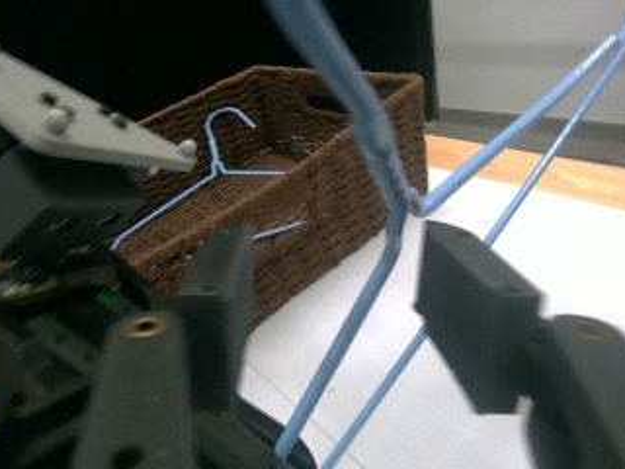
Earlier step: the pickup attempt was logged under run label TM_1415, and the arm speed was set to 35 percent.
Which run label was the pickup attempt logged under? The pickup attempt was logged under run label TM_1415.
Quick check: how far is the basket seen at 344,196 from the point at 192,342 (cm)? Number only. 29.5
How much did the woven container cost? Can't tell from the photo.
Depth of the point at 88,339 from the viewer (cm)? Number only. 13.3
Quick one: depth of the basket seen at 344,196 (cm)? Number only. 36.2
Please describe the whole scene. Dark gripper fingers are in the foreground, with a light blue hanger between them. Behind them, a brown woven basket with another blue hanger sits on a white surface. There is a wood-coloured strip and a pale wall in the background.
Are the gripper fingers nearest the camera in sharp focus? No, they look blurry.
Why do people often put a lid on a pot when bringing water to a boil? A lid traps heat and steam, so the water boils sooner.
